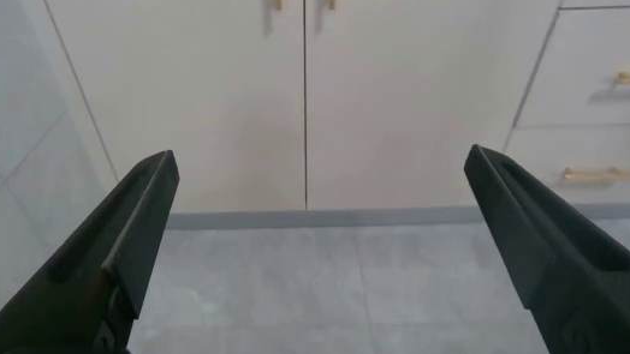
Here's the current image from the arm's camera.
Question: Which one's further back, the point at 255,246 or the point at 393,316?
Answer: the point at 255,246

Question: So how far away from us is the double cupboard doors at 304,72 in this picture?
Answer: ~692 millimetres

Question: How far is the double cupboard doors at 304,72 away from the point at 255,246?
Answer: ~485 millimetres

Question: For this image, determine the depth of the point at 391,65.
Answer: ~693 millimetres

